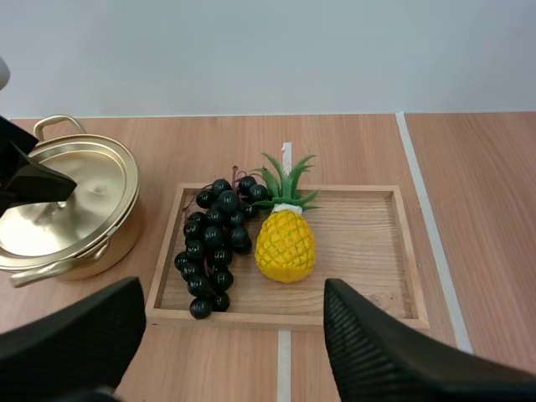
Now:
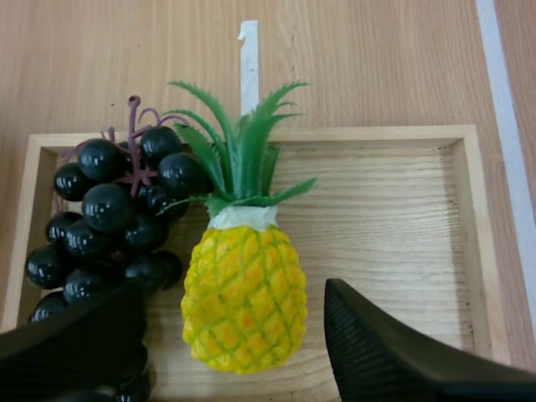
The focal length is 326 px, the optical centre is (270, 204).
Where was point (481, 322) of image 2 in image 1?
[408, 275]
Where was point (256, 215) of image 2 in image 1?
[293, 208]
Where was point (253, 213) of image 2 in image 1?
[291, 206]
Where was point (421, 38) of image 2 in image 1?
[375, 152]
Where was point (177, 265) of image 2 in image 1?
[249, 240]
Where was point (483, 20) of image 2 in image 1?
[405, 146]
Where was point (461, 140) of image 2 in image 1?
[392, 192]
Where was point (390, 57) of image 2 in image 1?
[359, 160]
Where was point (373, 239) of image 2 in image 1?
[351, 239]
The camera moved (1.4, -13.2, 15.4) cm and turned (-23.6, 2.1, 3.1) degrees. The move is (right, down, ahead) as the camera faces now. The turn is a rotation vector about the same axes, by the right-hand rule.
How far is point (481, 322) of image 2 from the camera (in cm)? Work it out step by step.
Same point in image 1: (408, 275)
Lens distortion: small
With the camera's turn undone = (408, 275) rotated by (23.6, -2.1, -3.1) degrees = (394, 132)
Shift in y = 132 - 322 = -190 px
Pixels from centre = 132 - 204 = -72 px
Depth = (focal length * move down - pixels from centre * move ahead) / shift = (326 * (-13.2) - (-72) * 15.4) / (-190) = (-4303.2 - (-1108.8)) / (-190) = -3194.4 / (-190) = 16.8 cm
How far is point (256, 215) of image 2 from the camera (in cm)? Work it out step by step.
Same point in image 1: (293, 208)
Lens distortion: small
With the camera's turn undone = (293, 208) rotated by (23.6, -2.1, -3.1) degrees = (279, 65)
Shift in y = 65 - 215 = -150 px
Pixels from centre = 65 - 204 = -139 px
Depth = (focal length * move down - pixels from centre * move ahead) / shift = (326 * (-13.2) - (-139) * 15.4) / (-150) = (-4303.2 - (-2140.6)) / (-150) = -2162.6 / (-150) = 14.4 cm
